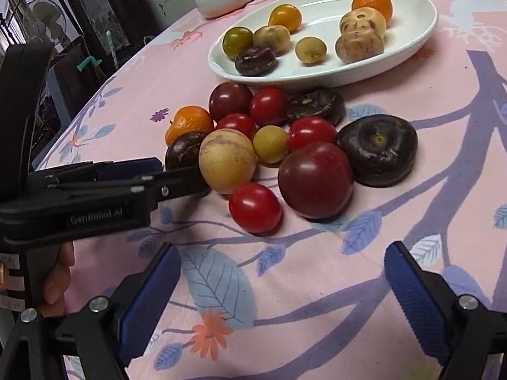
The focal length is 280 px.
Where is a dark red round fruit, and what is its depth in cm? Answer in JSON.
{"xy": [314, 175], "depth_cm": 13.6}
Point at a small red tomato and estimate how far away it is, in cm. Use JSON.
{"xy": [256, 210], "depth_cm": 14.8}
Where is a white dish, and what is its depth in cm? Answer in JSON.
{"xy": [322, 7], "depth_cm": 33.8}
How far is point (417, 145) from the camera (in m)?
0.149
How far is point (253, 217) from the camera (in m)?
0.149
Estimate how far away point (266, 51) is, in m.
0.261
